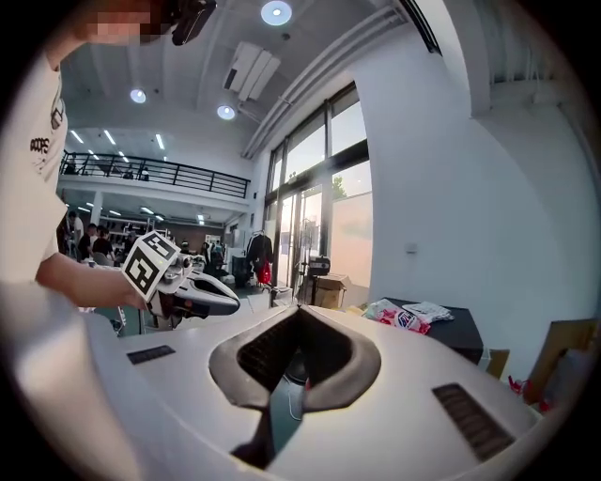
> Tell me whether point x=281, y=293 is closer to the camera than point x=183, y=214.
Yes.
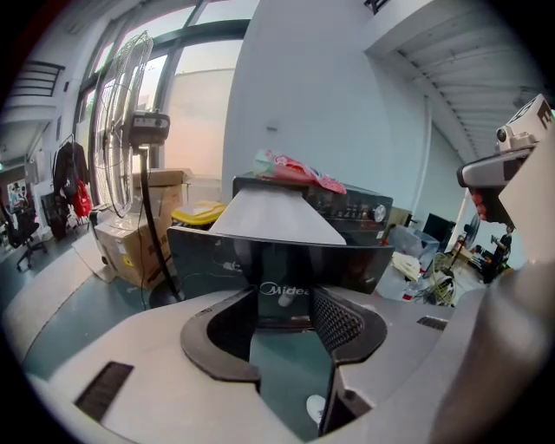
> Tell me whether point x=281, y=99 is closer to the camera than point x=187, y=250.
No.
